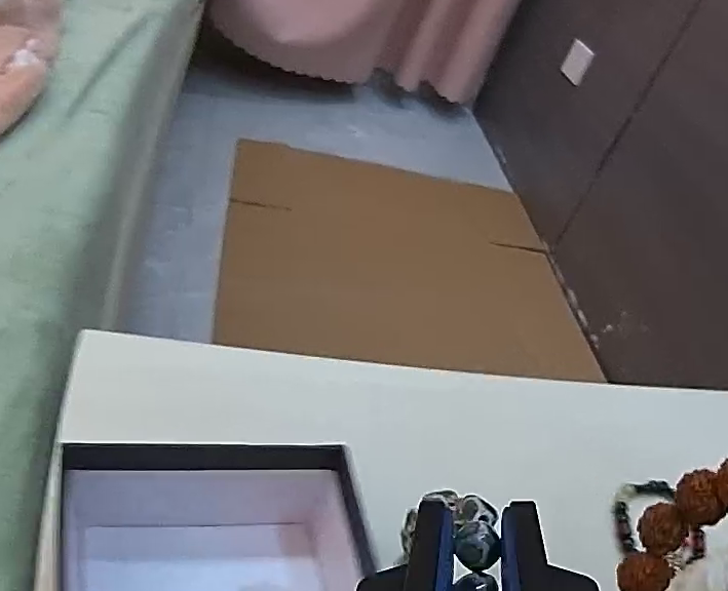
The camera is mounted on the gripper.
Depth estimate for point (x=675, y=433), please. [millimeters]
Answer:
363 mm.
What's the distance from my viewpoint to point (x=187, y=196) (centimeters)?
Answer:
115.2 cm.
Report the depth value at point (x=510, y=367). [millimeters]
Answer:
1043 mm.
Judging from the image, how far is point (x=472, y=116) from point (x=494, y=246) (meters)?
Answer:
0.662 m.
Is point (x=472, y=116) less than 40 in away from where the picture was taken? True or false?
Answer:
False.
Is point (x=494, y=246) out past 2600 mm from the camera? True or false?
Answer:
False.
